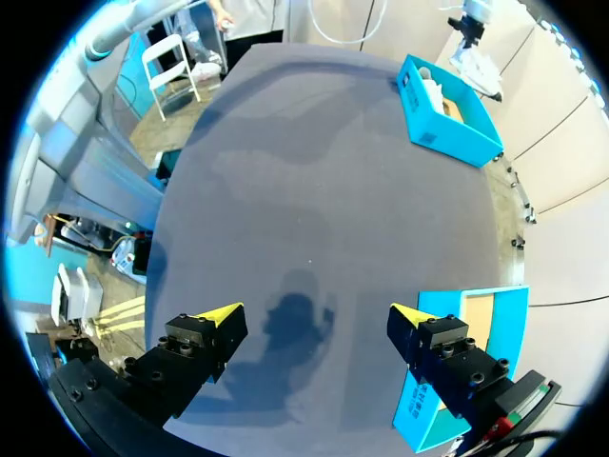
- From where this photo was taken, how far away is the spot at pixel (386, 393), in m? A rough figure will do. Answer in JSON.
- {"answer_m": 0.33}
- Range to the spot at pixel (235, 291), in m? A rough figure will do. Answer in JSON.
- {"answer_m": 0.37}
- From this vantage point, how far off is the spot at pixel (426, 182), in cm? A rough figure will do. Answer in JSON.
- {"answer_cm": 46}
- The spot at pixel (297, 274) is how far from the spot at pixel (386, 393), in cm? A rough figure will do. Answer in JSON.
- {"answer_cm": 35}
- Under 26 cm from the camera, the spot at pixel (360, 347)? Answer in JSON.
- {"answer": false}
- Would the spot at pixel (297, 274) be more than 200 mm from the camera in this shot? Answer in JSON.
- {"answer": true}
